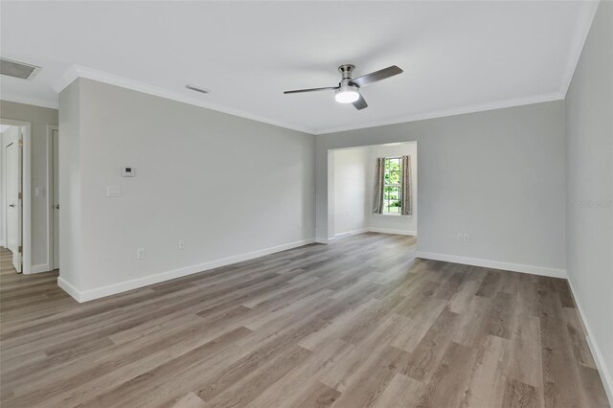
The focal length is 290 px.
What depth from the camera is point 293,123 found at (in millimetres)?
5680

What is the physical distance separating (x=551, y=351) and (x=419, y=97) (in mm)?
3245

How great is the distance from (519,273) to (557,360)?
8.11 feet

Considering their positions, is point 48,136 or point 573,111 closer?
point 573,111

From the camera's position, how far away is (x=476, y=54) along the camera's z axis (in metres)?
2.77

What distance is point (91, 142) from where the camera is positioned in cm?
318

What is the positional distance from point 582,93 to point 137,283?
16.6 feet

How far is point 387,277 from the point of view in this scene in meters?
4.02

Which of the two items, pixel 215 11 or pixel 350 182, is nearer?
pixel 215 11

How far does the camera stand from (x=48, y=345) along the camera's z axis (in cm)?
228

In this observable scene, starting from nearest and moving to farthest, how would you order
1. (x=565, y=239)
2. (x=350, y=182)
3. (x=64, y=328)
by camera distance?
(x=64, y=328) → (x=565, y=239) → (x=350, y=182)

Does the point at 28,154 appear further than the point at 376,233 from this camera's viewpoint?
No

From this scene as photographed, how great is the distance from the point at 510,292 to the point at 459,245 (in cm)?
141

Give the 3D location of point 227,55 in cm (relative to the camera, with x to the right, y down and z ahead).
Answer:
(-77, -146, 281)

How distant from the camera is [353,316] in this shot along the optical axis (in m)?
2.78

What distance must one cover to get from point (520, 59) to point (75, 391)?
4556 millimetres

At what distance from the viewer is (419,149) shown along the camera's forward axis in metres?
5.11

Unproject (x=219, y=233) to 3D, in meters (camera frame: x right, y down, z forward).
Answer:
(-1.37, 0.46, 4.53)

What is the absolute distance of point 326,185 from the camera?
6.39m

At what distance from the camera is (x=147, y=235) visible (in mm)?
3650

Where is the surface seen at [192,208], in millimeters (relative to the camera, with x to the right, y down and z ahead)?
(-1650, 62, 4141)

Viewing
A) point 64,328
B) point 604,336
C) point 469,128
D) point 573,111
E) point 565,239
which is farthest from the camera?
point 469,128

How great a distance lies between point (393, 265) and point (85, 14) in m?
4.61
